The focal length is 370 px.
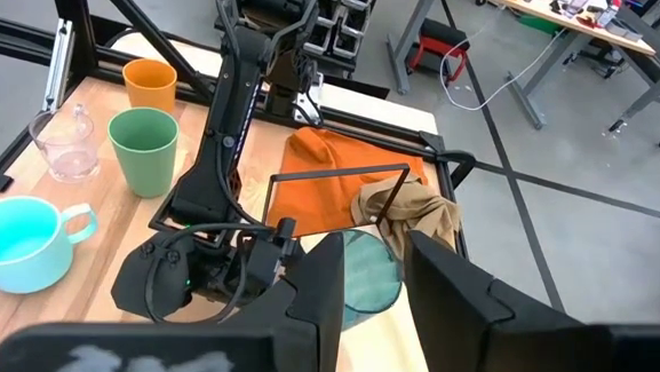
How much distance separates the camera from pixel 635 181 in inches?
109.56

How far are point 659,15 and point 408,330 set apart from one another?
449.8 centimetres

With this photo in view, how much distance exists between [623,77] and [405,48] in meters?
3.19

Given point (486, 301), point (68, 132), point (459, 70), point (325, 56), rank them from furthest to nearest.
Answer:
point (459, 70)
point (325, 56)
point (68, 132)
point (486, 301)

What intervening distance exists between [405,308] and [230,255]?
268 millimetres

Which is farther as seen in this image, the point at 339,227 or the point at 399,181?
the point at 339,227

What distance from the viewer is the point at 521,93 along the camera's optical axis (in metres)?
3.08

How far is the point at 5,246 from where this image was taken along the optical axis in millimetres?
440

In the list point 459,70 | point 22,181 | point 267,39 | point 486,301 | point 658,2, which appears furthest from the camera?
point 658,2

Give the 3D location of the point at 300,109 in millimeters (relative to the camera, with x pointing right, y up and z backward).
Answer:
(-60, 155, -746)

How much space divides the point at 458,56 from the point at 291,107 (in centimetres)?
241.4

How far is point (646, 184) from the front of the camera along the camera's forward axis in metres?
2.80

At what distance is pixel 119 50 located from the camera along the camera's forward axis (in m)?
0.74

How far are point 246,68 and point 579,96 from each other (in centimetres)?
404.8

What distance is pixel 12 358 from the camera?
37 millimetres

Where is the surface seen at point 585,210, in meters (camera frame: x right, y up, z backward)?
(1.668, -0.157, -2.365)

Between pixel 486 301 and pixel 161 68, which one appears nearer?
pixel 486 301

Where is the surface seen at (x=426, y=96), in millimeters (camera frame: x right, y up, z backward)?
(706, 655, -2693)

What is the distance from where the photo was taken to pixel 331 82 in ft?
2.98

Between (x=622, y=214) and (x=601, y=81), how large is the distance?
84.89 inches

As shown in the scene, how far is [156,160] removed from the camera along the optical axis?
1.638ft

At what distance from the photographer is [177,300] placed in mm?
337
